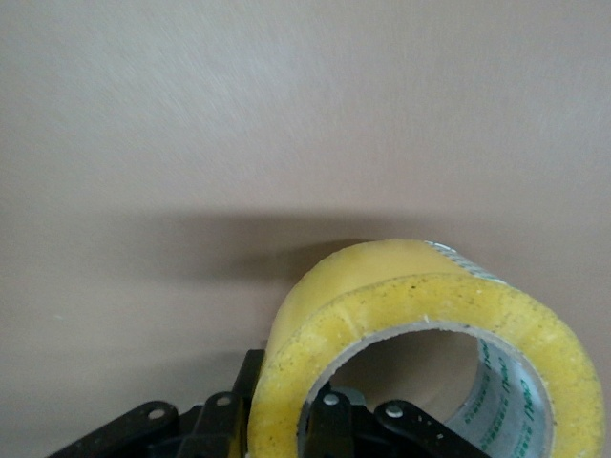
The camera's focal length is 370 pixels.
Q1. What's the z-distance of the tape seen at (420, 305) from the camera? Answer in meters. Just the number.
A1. 0.100

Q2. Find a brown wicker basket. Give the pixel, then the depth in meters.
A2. Not found

